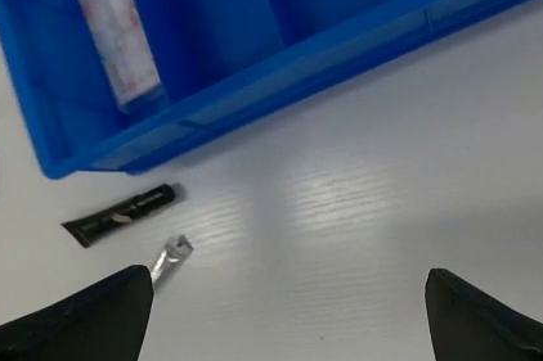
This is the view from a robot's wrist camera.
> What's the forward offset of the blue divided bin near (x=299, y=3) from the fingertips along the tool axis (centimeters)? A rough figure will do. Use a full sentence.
The axial distance from the jaws to the blue divided bin near (x=299, y=3) is 25 centimeters.
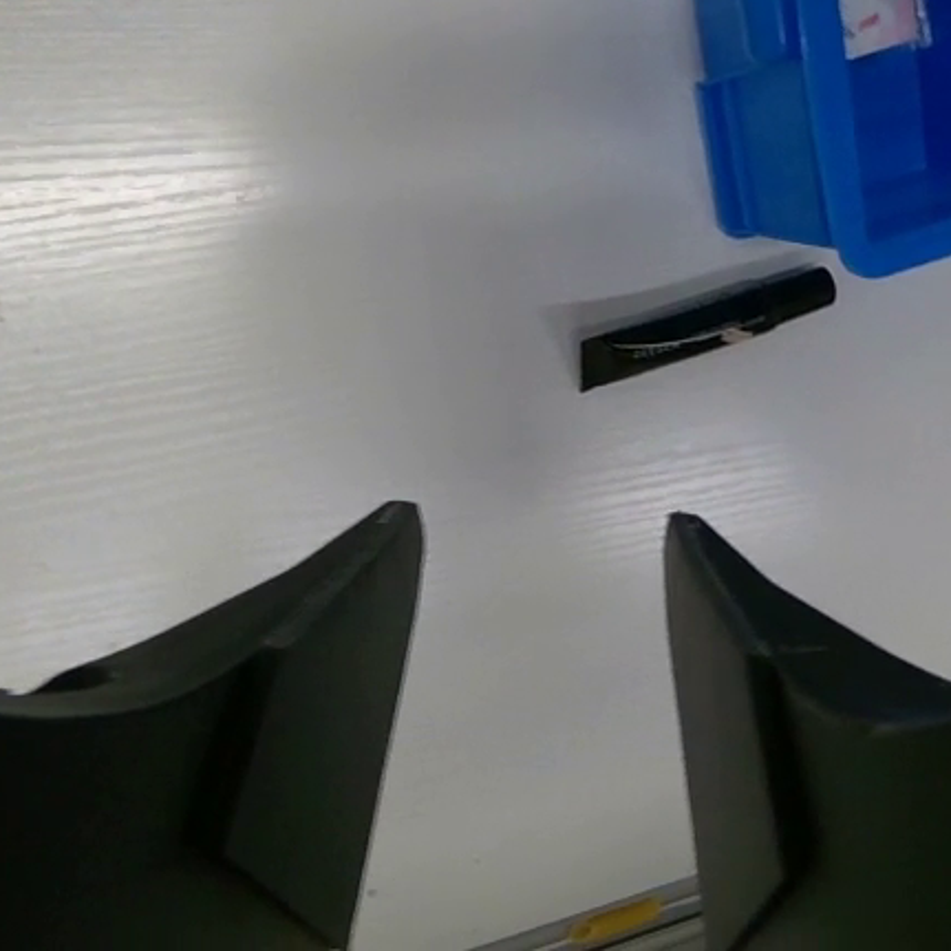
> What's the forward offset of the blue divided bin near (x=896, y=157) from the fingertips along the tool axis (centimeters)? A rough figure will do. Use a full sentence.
The axial distance from the jaws to the blue divided bin near (x=896, y=157) is 20 centimeters.
